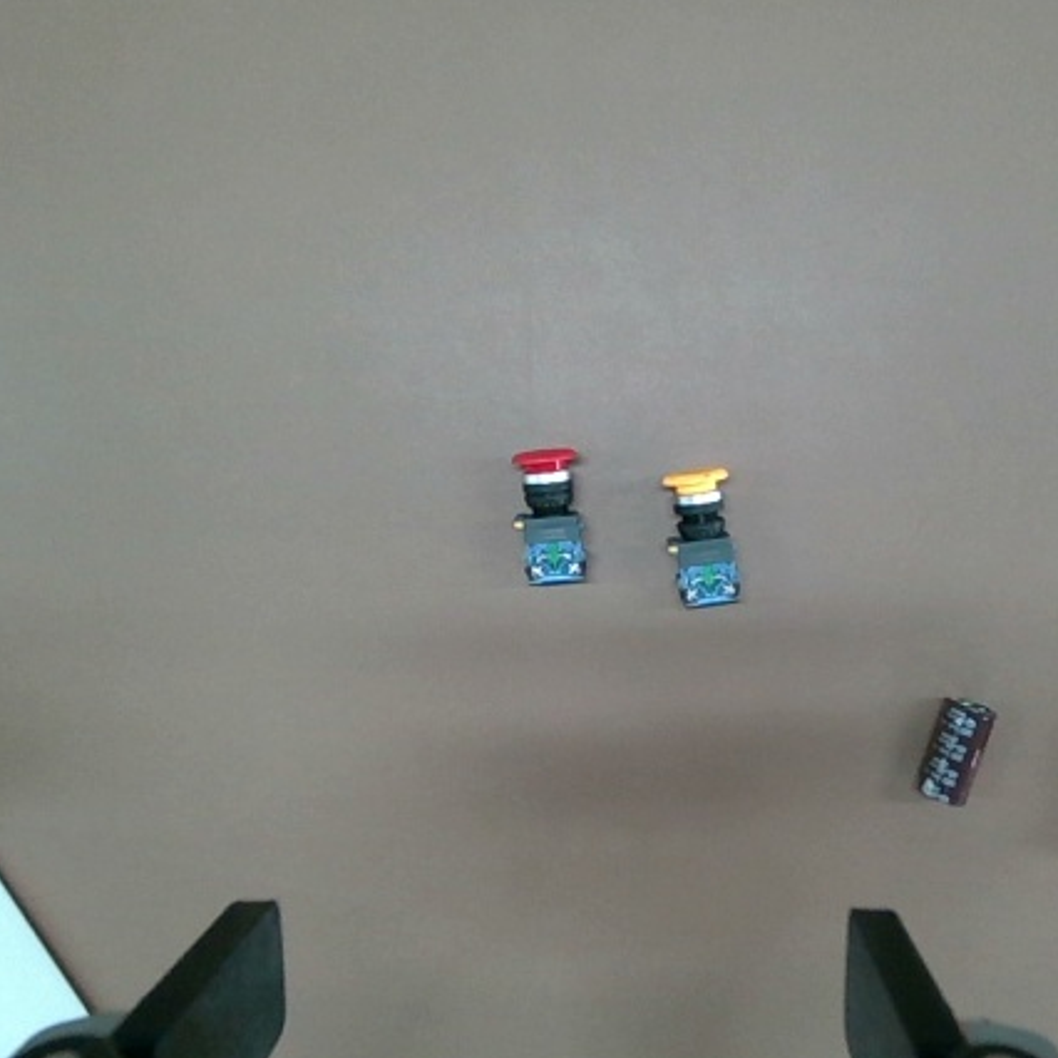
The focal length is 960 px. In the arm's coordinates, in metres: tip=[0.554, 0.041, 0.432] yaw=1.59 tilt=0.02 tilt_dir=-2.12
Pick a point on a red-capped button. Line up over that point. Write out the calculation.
Red-capped button: at (545, 460)
Where the gripper would land: (625, 605)
Offset right in the picture ≈ -0.044 m
Offset up in the picture ≈ 0.089 m
Picture right, in the arm's axes = (cos(yaw), sin(yaw)) = (cos(1.59), sin(1.59)) = (-0.019, 1.000)
Picture up, in the arm's axes = (-sin(yaw), cos(yaw)) = (-1.000, -0.019)
Move = offset right × picture right + offset up × picture up = -0.044 × (-0.019, 1.000) + 0.089 × (-1.000, -0.019) = (-0.088, -0.046) m
New position = tip + move = (0.554, 0.041) + (-0.088, -0.046) = (0.466, -0.005) m
Distance to move = √((-0.088)² + (-0.046)²) = 0.099 m
Lined up to begin with (within 0.02 m)? 0.099 ≥ 0.02, so no
